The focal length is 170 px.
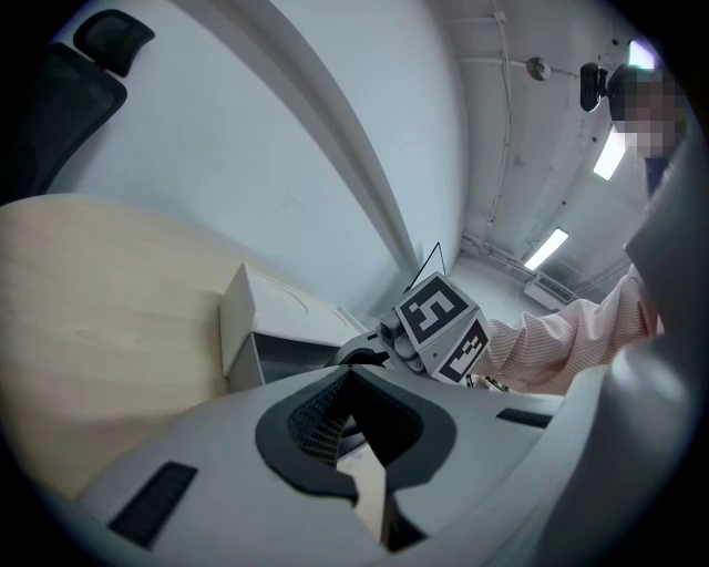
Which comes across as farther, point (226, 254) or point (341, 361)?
point (226, 254)

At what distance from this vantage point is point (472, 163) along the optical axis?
5.622 feet

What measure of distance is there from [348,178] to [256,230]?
58.0 cm

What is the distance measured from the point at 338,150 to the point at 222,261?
0.77 meters

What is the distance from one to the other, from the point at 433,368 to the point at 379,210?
1.25 m

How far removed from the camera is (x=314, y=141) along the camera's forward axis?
2.070 feet

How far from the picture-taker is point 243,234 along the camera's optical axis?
64.7 centimetres

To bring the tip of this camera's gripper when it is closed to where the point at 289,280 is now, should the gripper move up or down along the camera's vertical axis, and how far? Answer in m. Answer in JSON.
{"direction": "up", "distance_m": 0.051}

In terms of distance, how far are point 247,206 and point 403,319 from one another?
2.458 feet

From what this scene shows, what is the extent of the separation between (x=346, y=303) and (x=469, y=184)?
8.386 feet

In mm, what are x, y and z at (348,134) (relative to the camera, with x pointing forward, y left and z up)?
(669, 21, 720)

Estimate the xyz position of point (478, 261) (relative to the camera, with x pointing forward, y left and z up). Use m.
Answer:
(3.591, -3.130, 0.458)

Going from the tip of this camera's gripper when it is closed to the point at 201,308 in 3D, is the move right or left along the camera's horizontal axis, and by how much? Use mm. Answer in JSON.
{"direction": "left", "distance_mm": 239}

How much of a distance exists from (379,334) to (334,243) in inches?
36.68

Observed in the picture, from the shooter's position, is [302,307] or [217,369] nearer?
[217,369]

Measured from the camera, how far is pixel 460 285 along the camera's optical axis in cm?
364.1

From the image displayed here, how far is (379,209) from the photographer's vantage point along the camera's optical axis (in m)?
1.19

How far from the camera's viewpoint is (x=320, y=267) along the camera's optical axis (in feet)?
3.55

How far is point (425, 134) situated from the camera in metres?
0.90

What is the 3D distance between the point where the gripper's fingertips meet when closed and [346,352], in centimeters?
11.0

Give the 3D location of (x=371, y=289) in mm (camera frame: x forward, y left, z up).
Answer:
(1729, -198, -98)

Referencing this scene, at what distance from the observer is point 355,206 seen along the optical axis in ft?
3.34

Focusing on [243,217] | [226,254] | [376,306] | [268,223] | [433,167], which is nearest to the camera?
[226,254]

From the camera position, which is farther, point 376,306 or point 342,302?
point 376,306

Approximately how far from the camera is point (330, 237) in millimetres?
1016

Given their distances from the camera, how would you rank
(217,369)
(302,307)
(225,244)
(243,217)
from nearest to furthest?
1. (217,369)
2. (302,307)
3. (225,244)
4. (243,217)

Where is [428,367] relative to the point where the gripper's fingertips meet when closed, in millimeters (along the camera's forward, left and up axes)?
(3, -50, -13)
